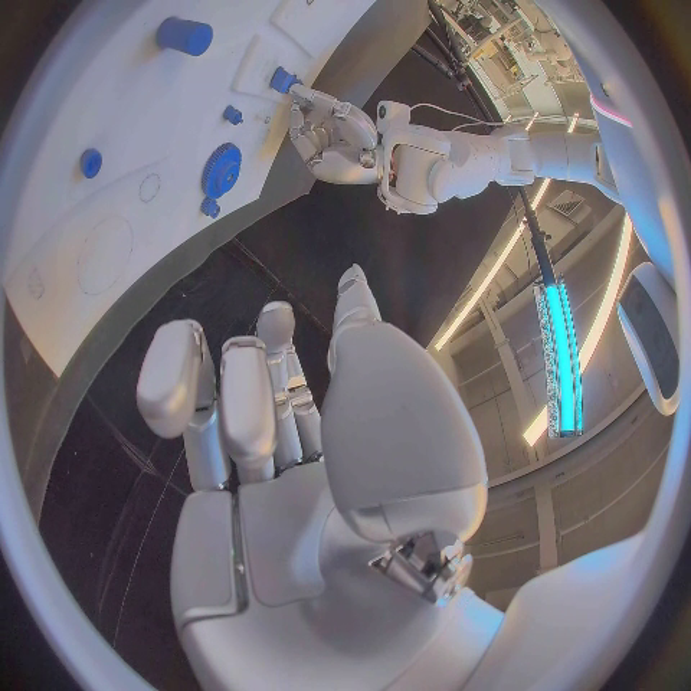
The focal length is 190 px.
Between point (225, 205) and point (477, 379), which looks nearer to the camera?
point (225, 205)

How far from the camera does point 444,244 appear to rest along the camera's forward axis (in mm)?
1045

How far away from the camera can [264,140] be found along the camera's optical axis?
0.731ft

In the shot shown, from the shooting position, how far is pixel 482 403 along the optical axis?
2320 millimetres

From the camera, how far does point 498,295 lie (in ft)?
8.616

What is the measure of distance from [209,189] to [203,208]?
3.0cm

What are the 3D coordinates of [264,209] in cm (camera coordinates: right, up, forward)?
(-18.6, 26.9, 41.7)

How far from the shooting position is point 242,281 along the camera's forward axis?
0.710 meters

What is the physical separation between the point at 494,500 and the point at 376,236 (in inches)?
77.16

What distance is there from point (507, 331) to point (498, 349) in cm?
54.6

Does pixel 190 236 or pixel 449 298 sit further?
pixel 449 298

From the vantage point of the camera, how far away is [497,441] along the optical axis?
1956 mm

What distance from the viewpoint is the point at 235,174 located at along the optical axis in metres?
0.193

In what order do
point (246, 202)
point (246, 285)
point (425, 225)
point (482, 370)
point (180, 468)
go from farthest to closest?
point (482, 370) → point (425, 225) → point (246, 285) → point (180, 468) → point (246, 202)

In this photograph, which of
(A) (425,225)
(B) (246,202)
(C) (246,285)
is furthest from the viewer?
(A) (425,225)

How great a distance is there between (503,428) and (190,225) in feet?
10.268

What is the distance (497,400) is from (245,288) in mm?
3064

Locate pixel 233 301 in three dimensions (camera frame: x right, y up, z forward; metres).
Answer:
(-0.407, 0.134, 0.682)

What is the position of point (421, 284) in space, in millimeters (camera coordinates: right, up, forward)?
(517, 306, 1143)

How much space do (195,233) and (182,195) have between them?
0.078m

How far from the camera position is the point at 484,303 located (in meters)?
2.389

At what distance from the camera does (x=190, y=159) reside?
0.423 ft

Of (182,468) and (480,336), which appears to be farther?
(480,336)
